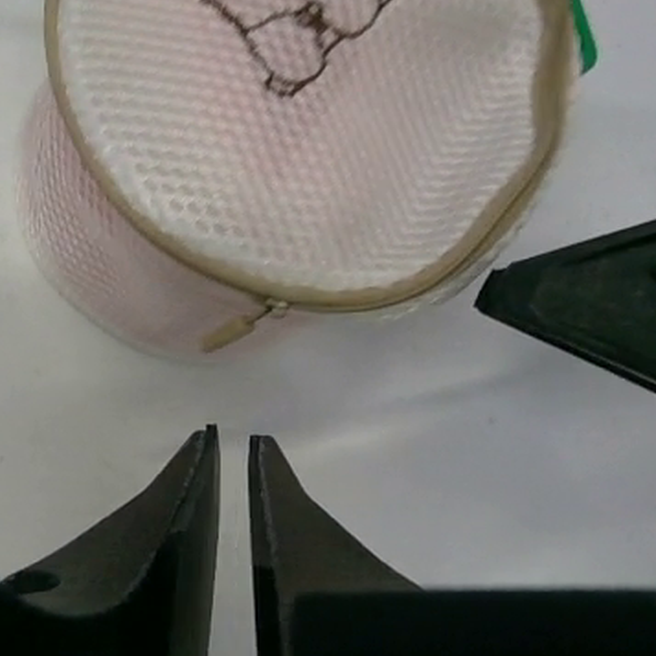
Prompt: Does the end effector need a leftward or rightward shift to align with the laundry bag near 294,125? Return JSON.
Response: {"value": "right"}

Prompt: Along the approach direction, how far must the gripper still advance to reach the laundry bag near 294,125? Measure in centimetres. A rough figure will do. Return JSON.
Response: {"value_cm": 11}

